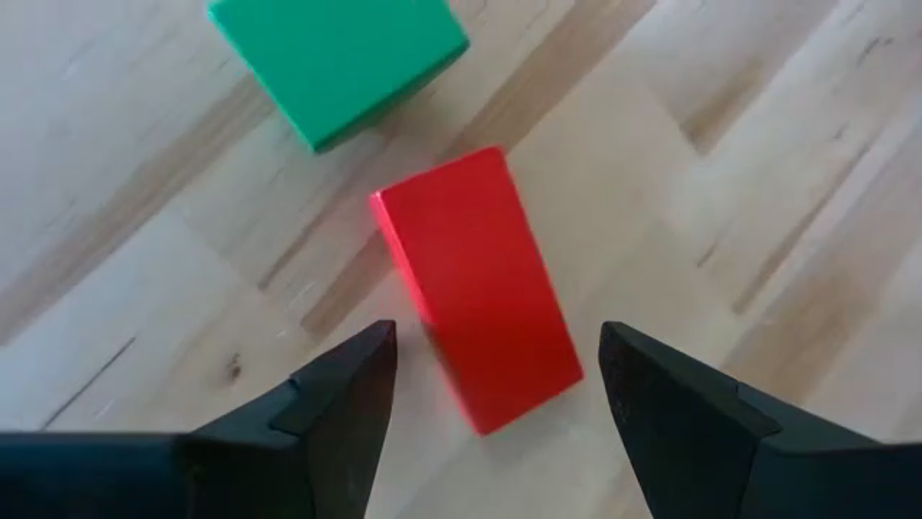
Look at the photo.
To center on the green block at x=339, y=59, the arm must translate left.
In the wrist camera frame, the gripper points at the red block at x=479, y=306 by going up.
